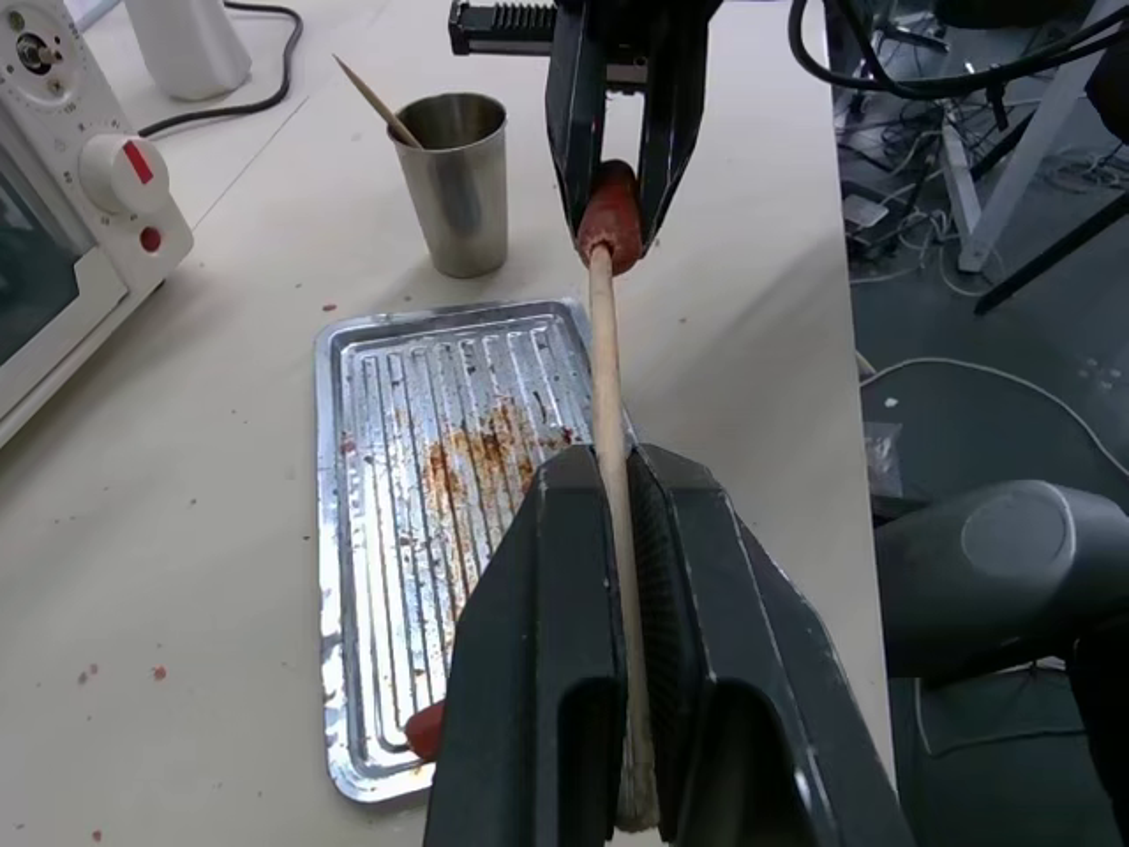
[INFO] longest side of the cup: 9.6 cm
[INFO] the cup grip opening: 5.0 cm
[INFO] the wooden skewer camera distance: 10.8 cm
